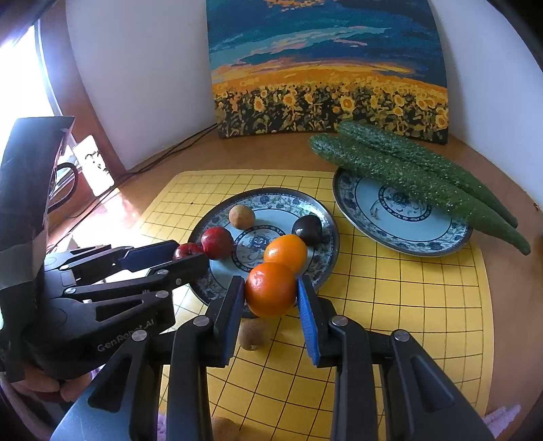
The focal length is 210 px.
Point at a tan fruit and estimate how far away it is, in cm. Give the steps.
Pixel: (242, 216)
Opposite edges: (228, 217), (255, 217)
Size in the image = 255 - 228 = 27 px
Real size: about 2.6 cm
Depth = focal length * real size / size in the image = 210 * 2.6 / 27 = 20.2 cm
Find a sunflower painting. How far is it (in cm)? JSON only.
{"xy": [293, 64], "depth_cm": 30.5}
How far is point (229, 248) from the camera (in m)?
0.19
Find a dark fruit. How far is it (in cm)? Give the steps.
Pixel: (308, 227)
Opposite edges: (291, 232), (322, 229)
Size in the image = sqrt((322 - 291)^2 + (232 - 229)^2) = 31 px
Real size: about 2.7 cm
Depth = focal length * real size / size in the image = 210 * 2.7 / 31 = 18.3 cm
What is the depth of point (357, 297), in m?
0.15
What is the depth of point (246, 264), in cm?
18.9
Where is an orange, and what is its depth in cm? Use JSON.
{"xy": [270, 285], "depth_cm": 11.0}
